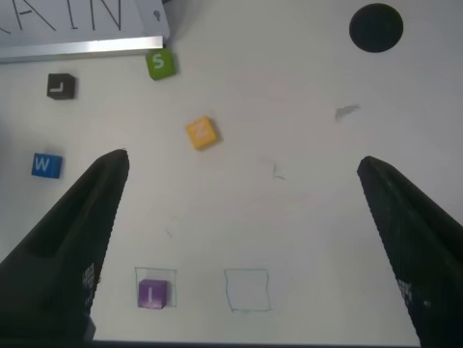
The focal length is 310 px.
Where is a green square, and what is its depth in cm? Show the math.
Position in the image: (159, 59)
Endpoints: (157, 49), (163, 77)
Size in the image = √((163 - 157)² + (77 - 49)²) = 29 px
Real size ≈ 3.5 cm
Distance from the camera = focal length × real size / size in the image = 310 × 3.5 / 29 = 37.4 cm
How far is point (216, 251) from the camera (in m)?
0.369
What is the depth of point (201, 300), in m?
0.368
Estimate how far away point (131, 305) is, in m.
0.380
